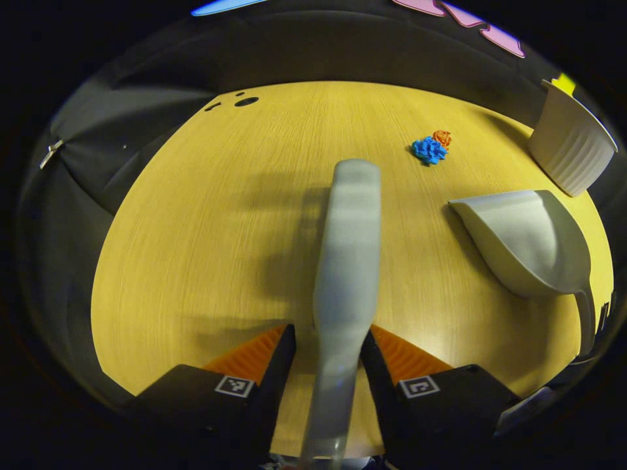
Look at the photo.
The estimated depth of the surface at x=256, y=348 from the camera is 10.3 cm.
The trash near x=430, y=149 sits 21.2 cm from the camera.
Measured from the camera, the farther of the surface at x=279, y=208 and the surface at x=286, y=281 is the surface at x=279, y=208.
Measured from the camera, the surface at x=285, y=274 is 16.7 cm away.
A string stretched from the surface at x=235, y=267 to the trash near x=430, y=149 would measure 26.8 cm.
